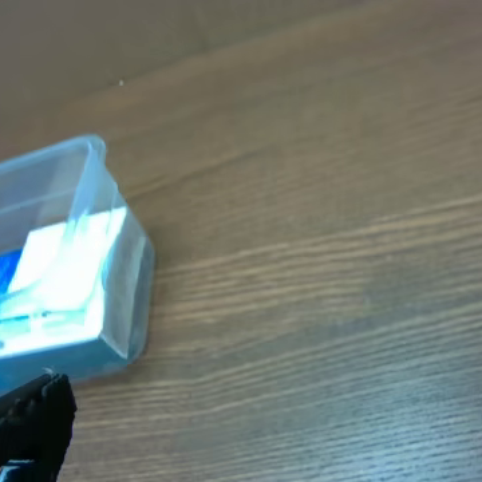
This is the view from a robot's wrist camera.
Check whether the container at pixel (7, 252) lies right of the TCP. True or false? Answer: False.
The container at pixel (7, 252): still ahead of the fingertips after they advance 0.6 m in the direction they face? True or false? Answer: False.
